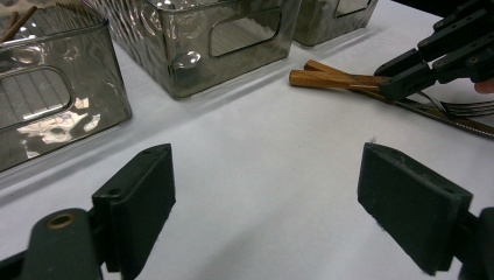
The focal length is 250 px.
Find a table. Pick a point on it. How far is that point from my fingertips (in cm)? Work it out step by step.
Where the fingertips would meet: pixel (268, 156), depth ≈ 11.4 cm
Table: pixel (268, 158), depth ≈ 19.0 cm
Forward = object depth − fingertip depth = 19.0 − 11.4 = 7.6 cm
Right of the fingertips ≈ 0.7 cm
Down from the fingertips ≈ 0.6 cm
Total distance = √(forward² + right² + down²) = √(7.6² + 0.7² + 0.6²) = 7.7 cm
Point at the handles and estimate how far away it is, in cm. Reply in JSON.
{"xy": [326, 77], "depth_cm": 24.9}
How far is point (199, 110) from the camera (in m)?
0.220
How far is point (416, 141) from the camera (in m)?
0.218
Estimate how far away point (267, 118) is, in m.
0.221
